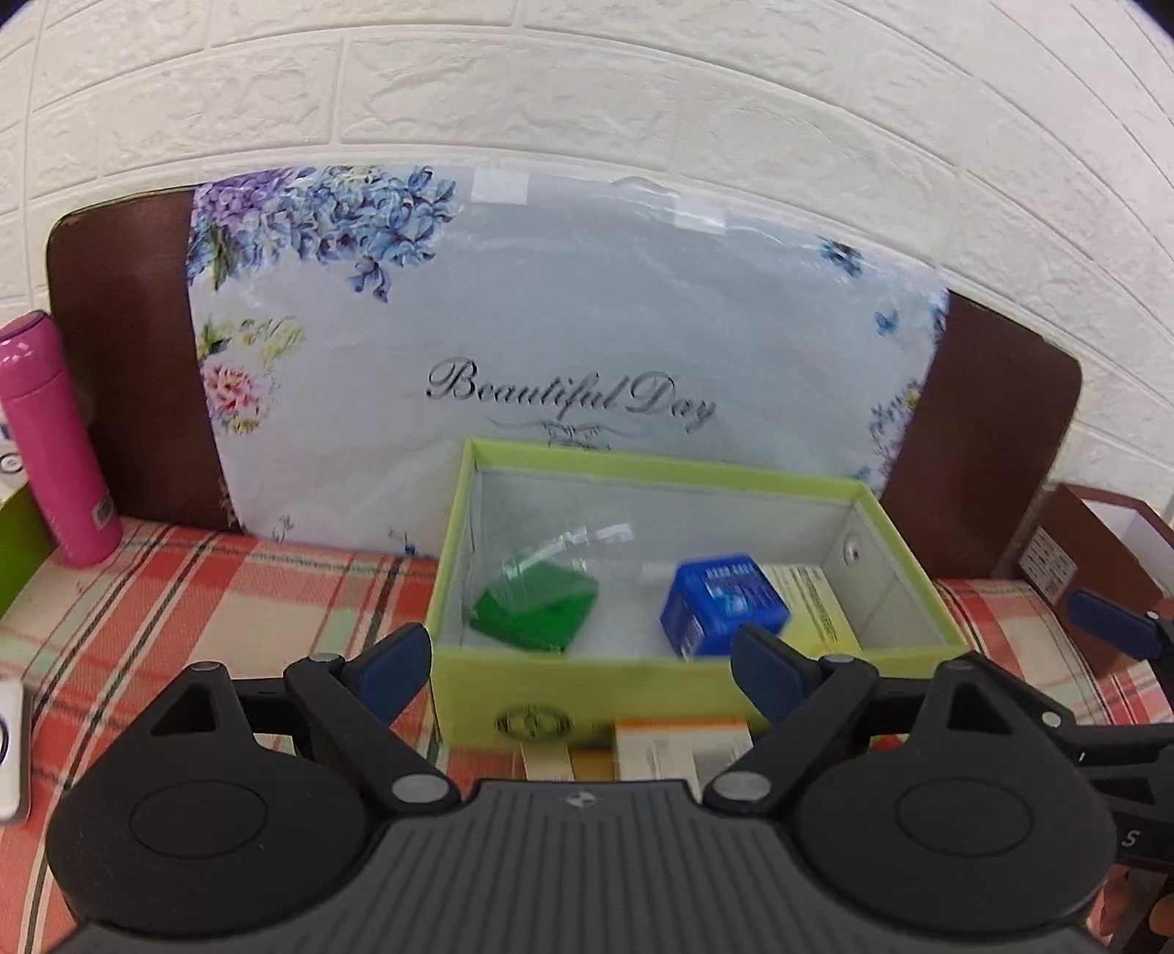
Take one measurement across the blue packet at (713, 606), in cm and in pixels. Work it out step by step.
Physical size ≈ 7.0 cm
Edge pixels: (662, 628), (769, 582)
Apparent size = sqrt((769 - 662)^2 + (628 - 582)^2) = 116 px
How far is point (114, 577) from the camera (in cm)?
28.6
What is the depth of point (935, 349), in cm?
30.4
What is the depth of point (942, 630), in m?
0.251
